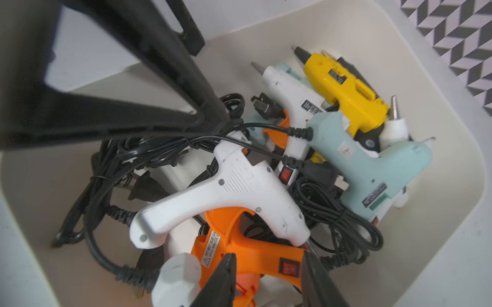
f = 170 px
<question>How far left/right must the TCP travel to sit in line with the white glue gun near (245, 186)? In cm, please. Positive means right.</question>
<answer>-0.8</answer>
<question>If the hand keeps moving straight where it points, how far until the fingertips are level with the white glue gun near (245, 186)? In cm, please.</question>
<answer>4.5</answer>
